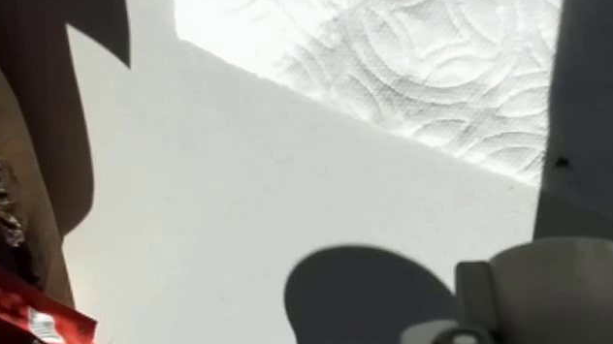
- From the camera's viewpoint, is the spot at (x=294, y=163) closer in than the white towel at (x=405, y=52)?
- nope
